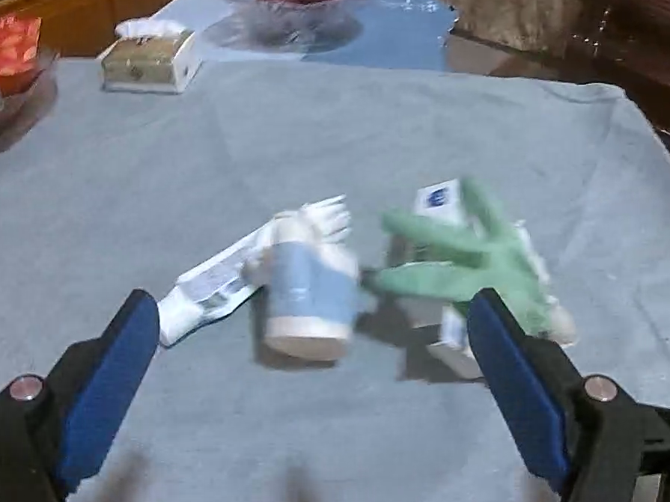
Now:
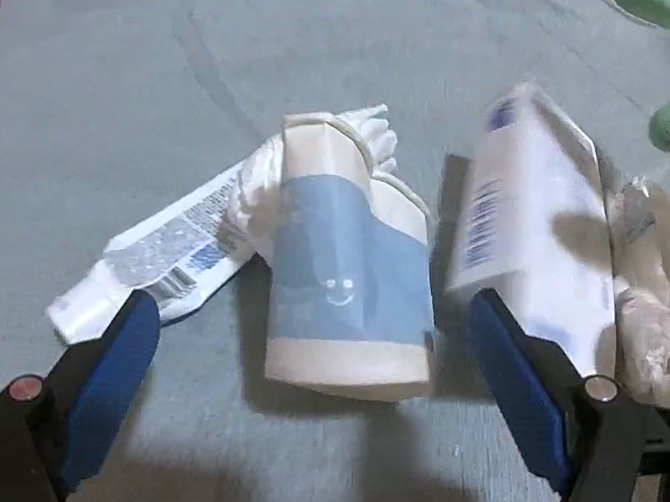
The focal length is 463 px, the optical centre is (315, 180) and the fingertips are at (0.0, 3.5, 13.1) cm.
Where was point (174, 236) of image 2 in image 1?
[215, 275]
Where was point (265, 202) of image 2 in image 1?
[267, 255]
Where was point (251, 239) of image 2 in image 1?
[260, 276]
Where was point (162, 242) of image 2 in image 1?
[209, 278]
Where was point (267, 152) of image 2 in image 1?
[268, 228]
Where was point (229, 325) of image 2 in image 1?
[247, 326]
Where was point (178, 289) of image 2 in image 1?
[218, 302]
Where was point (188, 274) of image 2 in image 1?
[224, 295]
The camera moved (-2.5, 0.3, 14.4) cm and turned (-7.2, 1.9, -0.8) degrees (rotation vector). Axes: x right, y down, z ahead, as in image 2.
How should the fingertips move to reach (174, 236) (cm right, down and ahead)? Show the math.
In image 1: (215, 275)
Lens distortion: small
Without the rotation = (215, 275) rotated by (7.2, -1.9, 0.8) degrees = (200, 215)
Disparity in x = 200 - 174 = 26 px
Pixels from centre = 200 - 315 = -115 px
Depth = (focal length * move right - pixels from centre * move ahead) / disparity = (463 * (-2.5) - (-115) * 14.4) / 26 = (-1157.5 - (-1656)) / 26 = 498.5 / 26 = 19.2 cm
Right of the camera ~ -6.1 cm
Down from the camera ~ 2.4 cm
Offset = (right, down, depth) - fingertips = (-6.1, 2.4, 19.2) - (0.0, 3.5, 13.1) = (-6.1, -1.1, 6.1) cm
If I closed now, would that point be between the fingertips? no
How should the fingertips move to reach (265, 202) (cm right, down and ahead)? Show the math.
In image 1: (267, 255)
Lens distortion: too large to triangulate
Depth ~ 16.7 cm
Right of the camera = (x - centre x) * depth / focal length = (265 - 315) * 16.7 / 463 = -1.8 cm
Down from the camera = (y - centre y) * depth / focal length = (202 - 180) * 16.7 / 463 = 0.8 cm
Offset = (right, down, depth) - fingertips = (-1.8, 0.8, 16.7) - (0.0, 3.5, 13.1) = (-1.8, -2.7, 3.6) cm
If I closed now, would that point be between the fingertips? no
